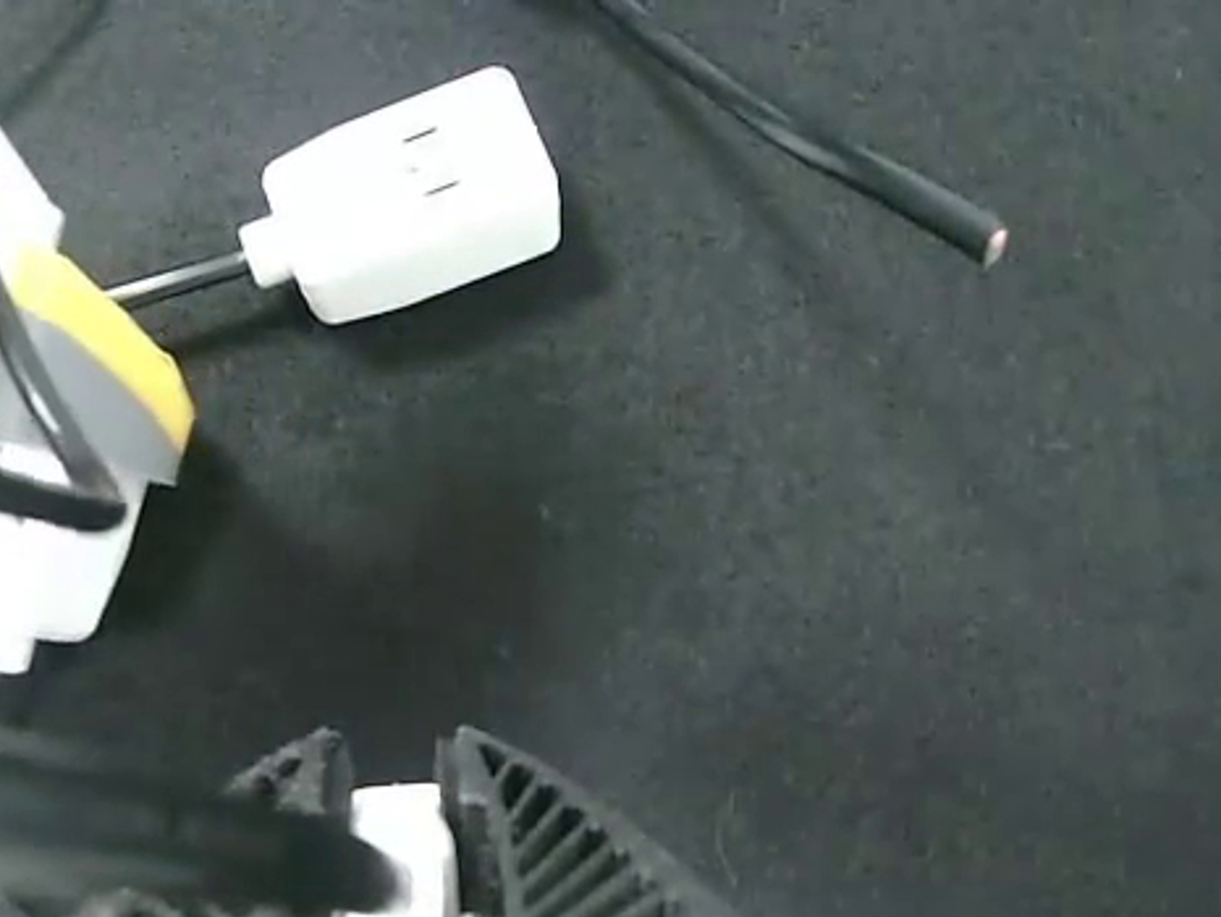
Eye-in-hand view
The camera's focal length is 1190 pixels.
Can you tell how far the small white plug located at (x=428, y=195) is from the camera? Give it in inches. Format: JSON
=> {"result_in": 8.2}
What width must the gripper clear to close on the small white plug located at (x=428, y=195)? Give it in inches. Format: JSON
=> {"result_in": 1.3}
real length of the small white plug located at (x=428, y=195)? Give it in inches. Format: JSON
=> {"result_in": 2.2}
